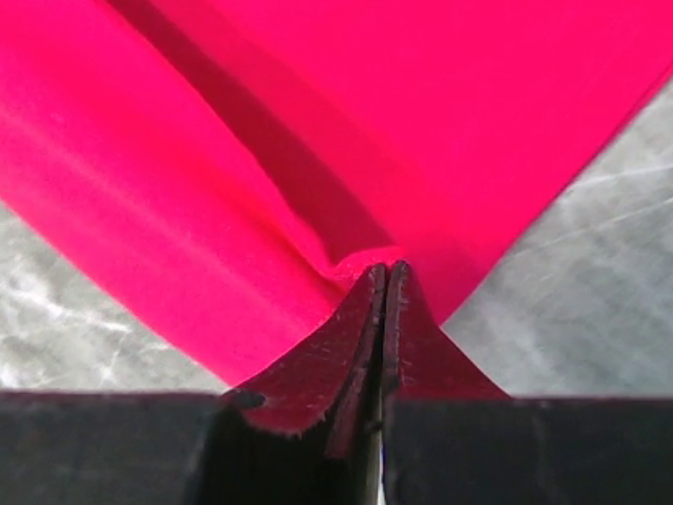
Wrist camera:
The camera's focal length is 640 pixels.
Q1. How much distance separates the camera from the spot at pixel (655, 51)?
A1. I'd say 6.3 in.

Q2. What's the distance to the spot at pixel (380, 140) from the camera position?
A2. Roughly 7.4 in from the viewpoint.

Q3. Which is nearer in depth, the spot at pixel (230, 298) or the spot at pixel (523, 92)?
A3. the spot at pixel (523, 92)

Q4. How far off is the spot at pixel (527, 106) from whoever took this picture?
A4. Close to 6.8 in.

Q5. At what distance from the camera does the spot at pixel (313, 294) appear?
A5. 7.6 in from the camera.

